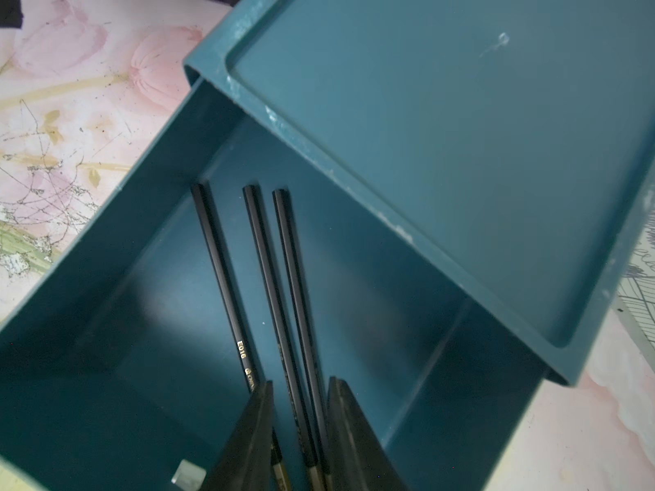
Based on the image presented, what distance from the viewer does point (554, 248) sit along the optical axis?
123 mm

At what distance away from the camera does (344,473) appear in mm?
71

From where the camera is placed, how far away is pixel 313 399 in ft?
0.52

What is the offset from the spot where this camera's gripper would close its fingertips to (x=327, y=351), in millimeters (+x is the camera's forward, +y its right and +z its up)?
(70, 9, -9)

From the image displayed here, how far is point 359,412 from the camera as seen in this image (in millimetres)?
81

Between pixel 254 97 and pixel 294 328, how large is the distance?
0.12 m

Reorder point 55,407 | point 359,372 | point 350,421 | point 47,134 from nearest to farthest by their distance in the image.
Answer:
point 350,421 < point 55,407 < point 359,372 < point 47,134

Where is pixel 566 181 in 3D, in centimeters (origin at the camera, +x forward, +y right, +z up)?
(12.9, 10.1, 2.6)

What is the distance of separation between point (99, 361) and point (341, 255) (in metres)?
0.15

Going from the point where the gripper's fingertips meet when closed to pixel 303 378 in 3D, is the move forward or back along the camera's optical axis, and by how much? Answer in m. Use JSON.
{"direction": "forward", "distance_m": 0.065}

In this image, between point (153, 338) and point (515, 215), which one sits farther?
point (153, 338)

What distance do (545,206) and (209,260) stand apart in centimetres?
16.3

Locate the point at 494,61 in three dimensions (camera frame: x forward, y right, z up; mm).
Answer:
(128, 72, 75)

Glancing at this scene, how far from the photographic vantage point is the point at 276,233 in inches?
6.38

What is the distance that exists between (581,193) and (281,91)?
0.13m

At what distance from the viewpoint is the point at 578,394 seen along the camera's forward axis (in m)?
0.39

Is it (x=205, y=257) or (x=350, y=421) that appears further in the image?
(x=205, y=257)

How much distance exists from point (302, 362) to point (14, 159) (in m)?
0.37

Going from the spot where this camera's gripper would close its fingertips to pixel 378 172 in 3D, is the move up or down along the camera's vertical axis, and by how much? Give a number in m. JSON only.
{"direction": "up", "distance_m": 0.075}

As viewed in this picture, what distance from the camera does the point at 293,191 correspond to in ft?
0.55

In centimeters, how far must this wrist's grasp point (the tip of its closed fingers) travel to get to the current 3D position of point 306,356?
6.5

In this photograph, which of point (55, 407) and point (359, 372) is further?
point (359, 372)

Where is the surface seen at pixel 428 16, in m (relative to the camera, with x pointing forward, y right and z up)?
(0.122, 0.043, 0.092)

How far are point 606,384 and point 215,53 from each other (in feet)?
1.81

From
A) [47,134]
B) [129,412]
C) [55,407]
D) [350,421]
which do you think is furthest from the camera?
[47,134]

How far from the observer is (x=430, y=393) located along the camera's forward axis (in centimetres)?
16.6

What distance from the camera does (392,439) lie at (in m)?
0.17
